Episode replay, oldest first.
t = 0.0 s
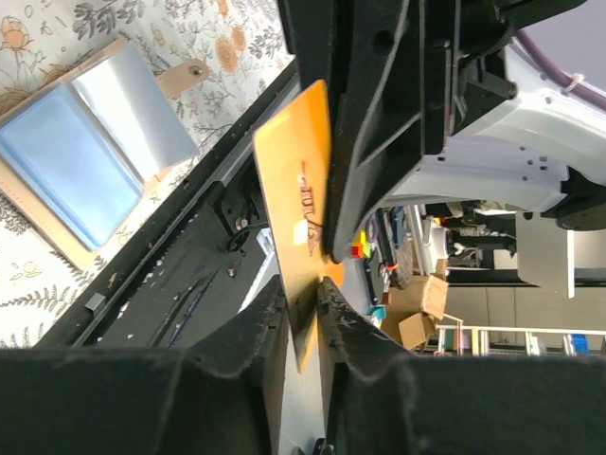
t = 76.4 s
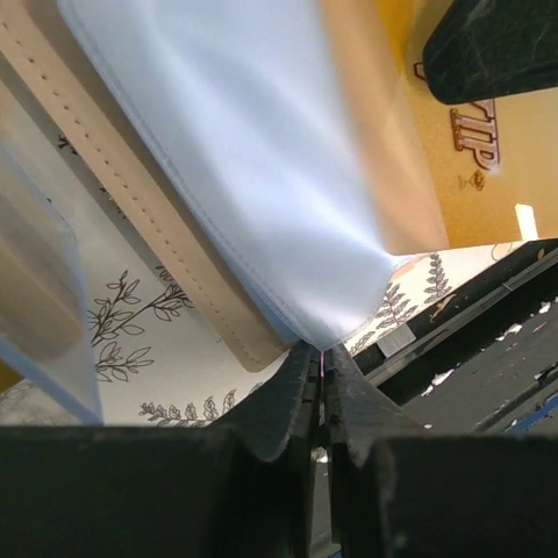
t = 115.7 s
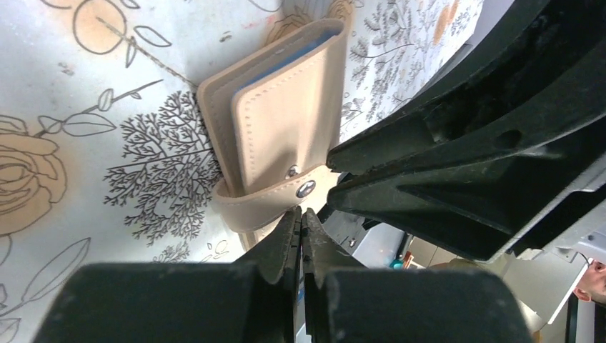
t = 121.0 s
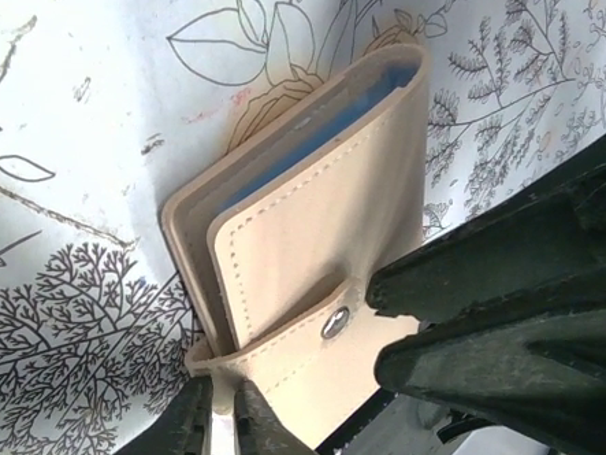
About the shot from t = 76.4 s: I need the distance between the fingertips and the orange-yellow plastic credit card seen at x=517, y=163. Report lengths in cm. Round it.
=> 7 cm, roughly.
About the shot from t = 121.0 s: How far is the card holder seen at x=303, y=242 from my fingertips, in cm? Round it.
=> About 4 cm.
